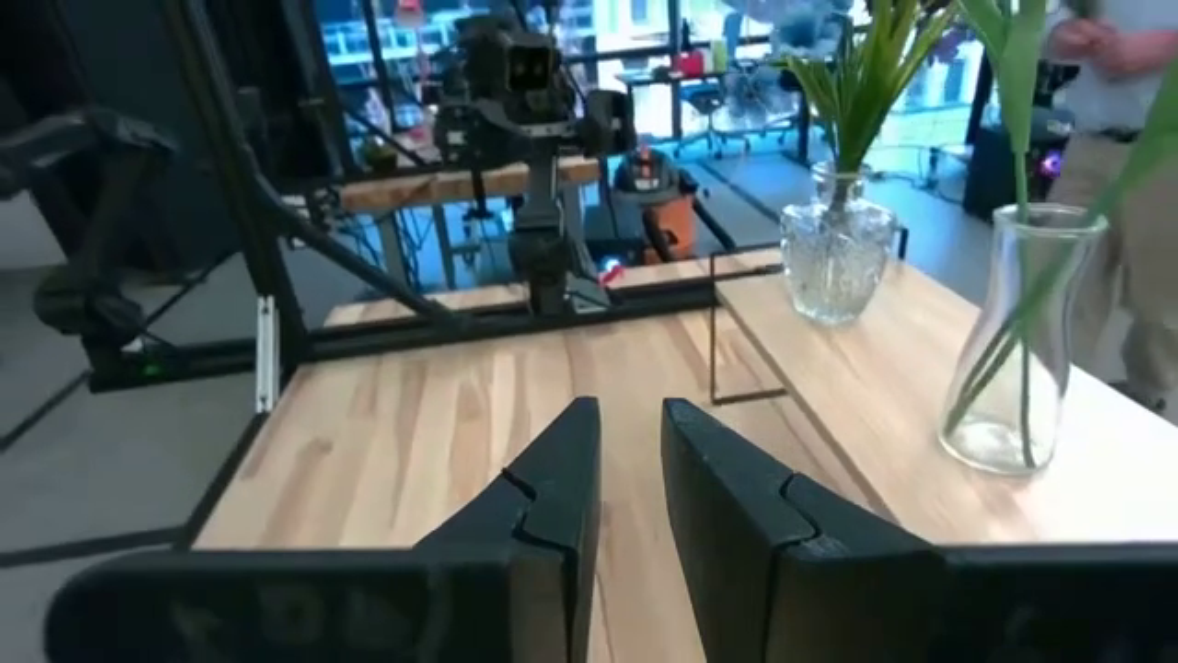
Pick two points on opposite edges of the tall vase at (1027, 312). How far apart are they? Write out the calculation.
True size ≈ 14.8 cm
Opposite edges: (988, 470), (1055, 204)
Size in pixels = √((1055 − 988)² + (470 − 204)²) = 274 px
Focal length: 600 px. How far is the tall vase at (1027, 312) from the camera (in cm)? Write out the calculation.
Depth = focal length × true size / size in pixels = 600 × 14.8 / 274 = 32.4 cm
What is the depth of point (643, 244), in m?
2.464
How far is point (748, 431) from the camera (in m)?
0.617
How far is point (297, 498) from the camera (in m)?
0.588
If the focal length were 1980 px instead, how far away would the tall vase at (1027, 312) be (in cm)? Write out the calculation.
Depth = focal length × true size / size in pixels = 1980 × 14.8 / 274 = 106.9 cm
